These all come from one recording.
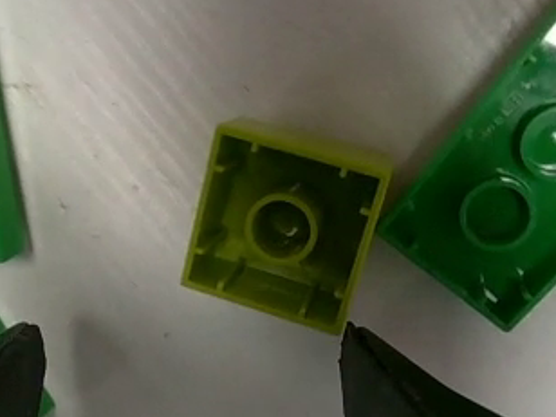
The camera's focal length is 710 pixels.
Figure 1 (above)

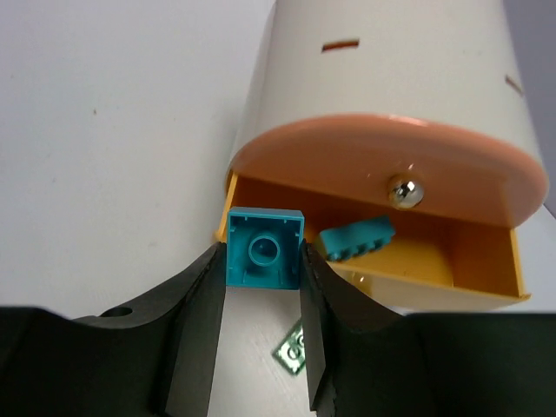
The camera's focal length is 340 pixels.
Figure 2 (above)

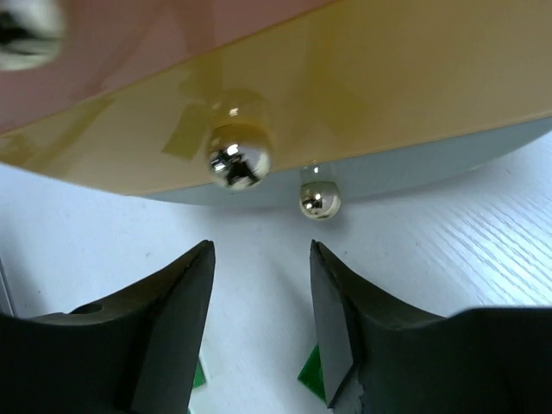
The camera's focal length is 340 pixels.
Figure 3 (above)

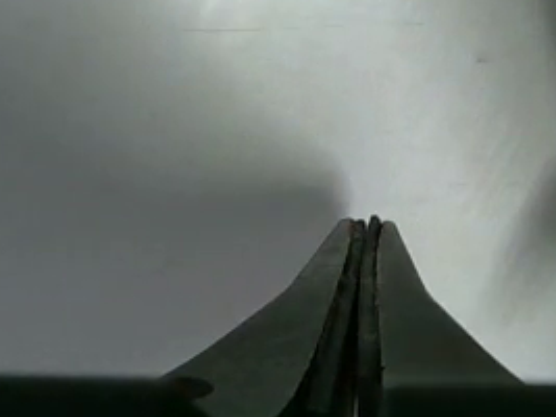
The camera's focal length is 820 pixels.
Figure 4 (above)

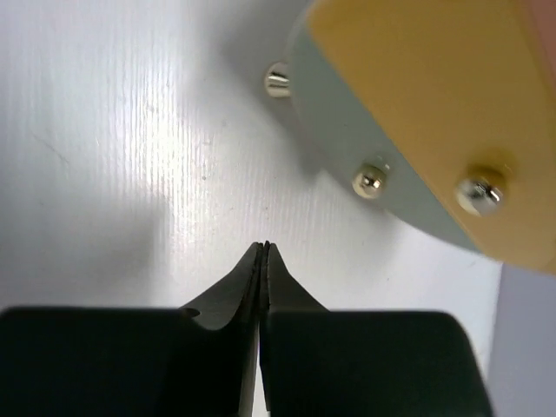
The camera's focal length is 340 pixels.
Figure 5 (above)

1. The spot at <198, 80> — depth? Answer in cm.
22
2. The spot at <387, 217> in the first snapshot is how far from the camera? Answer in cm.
14
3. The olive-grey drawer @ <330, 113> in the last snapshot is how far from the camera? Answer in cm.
20
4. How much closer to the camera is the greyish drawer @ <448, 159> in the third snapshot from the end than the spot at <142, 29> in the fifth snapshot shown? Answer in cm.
6
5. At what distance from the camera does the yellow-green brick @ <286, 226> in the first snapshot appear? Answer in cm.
13
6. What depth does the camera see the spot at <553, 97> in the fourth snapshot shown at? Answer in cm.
16
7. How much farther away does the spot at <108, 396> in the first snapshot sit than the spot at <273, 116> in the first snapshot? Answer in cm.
2
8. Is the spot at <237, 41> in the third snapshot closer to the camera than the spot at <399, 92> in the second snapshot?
Yes
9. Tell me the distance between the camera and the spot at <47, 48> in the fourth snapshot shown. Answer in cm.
13
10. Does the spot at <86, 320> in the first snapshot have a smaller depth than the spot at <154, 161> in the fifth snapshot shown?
Yes
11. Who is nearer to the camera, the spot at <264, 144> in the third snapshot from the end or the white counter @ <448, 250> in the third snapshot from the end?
spot at <264, 144> in the third snapshot from the end
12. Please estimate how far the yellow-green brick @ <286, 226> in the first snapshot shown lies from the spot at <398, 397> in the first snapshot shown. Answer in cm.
4
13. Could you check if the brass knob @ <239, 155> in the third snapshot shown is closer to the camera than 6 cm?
No
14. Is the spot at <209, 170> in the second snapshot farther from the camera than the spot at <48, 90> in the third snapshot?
Yes
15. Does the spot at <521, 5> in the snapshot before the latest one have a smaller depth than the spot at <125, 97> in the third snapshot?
No
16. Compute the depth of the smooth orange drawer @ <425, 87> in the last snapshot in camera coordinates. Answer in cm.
13
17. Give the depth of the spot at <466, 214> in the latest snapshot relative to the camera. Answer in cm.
19
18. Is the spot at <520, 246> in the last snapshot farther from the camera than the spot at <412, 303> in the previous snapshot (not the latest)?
Yes
